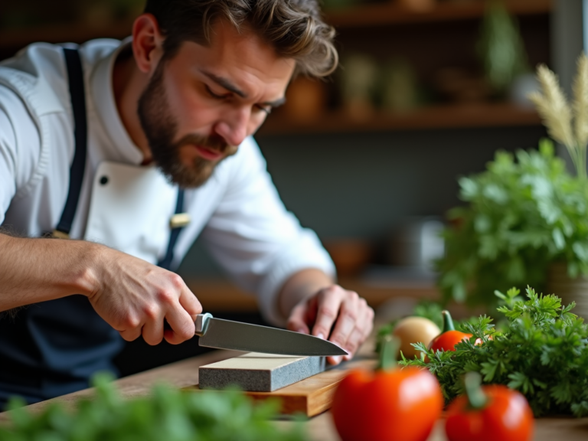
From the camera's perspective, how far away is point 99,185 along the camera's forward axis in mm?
1435

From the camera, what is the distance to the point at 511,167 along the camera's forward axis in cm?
147

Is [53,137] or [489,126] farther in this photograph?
[489,126]

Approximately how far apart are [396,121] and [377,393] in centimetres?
253

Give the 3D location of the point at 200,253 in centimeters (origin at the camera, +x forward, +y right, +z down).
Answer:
(358, -51, 18)

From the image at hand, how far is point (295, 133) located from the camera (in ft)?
11.2

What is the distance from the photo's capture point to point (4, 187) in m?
1.18

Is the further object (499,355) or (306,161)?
(306,161)

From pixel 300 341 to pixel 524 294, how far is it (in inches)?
24.6

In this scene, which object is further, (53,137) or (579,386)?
(53,137)

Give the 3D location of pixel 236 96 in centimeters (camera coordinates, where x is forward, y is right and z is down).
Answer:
(127, -11, -24)

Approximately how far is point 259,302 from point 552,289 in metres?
0.75

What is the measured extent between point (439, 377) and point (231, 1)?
756mm

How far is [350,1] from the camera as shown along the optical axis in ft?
10.2

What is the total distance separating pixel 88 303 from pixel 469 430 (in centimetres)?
105

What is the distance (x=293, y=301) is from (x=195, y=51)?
0.66 meters

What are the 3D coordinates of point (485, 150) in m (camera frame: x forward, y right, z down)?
(3.19, 0.92, -0.34)

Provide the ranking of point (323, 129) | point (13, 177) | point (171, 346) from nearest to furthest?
1. point (13, 177)
2. point (171, 346)
3. point (323, 129)

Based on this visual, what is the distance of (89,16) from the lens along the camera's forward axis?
334 centimetres

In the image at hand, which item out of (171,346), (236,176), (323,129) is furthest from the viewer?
(323,129)

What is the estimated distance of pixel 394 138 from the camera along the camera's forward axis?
10.8 ft

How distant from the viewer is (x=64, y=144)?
1386 millimetres

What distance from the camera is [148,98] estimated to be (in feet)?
4.54
